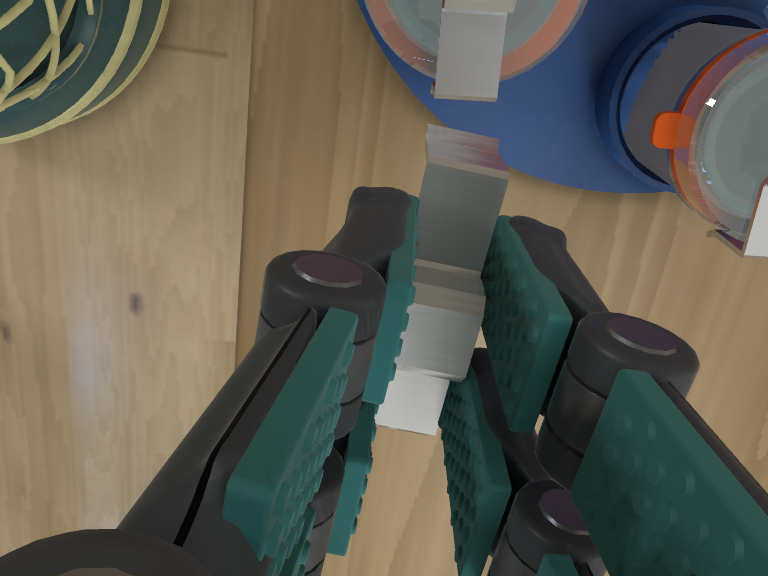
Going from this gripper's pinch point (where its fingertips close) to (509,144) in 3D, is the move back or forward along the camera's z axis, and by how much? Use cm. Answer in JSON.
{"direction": "forward", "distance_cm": 14.2}

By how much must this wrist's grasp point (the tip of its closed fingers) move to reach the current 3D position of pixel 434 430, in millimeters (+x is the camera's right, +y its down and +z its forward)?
(2, 19, 26)

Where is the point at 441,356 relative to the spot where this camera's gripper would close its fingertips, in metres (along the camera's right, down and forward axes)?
(0.002, 0.000, 0.004)

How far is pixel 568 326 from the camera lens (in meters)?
0.094

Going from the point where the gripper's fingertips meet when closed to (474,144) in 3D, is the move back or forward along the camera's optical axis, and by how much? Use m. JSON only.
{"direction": "forward", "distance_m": 0.021}

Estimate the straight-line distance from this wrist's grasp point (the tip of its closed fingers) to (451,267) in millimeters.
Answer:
20

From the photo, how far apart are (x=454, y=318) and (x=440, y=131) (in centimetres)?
4.6

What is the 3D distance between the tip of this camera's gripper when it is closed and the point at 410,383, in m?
0.023

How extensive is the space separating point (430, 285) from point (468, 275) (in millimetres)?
12

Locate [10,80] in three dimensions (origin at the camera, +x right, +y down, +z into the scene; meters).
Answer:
(-0.395, -0.219, 0.721)

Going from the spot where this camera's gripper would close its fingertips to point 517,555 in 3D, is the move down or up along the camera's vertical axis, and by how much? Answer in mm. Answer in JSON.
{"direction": "down", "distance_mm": 26}

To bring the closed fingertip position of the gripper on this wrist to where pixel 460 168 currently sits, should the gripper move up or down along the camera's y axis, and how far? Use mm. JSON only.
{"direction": "up", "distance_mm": 36}

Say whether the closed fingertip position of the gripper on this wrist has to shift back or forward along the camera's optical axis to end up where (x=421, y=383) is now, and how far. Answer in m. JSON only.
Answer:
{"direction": "forward", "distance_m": 0.021}

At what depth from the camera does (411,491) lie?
0.350m

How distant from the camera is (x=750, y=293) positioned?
301 millimetres

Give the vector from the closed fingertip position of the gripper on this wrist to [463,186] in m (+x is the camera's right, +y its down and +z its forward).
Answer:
(0.006, -0.033, 0.004)

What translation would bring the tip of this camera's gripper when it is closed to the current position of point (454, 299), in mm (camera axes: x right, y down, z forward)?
(4, -11, 1)

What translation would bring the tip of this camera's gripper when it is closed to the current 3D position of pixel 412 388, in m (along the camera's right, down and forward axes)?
(-0.003, 0.009, 0.022)

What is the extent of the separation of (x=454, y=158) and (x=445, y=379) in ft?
0.158

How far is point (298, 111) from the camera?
27.5cm
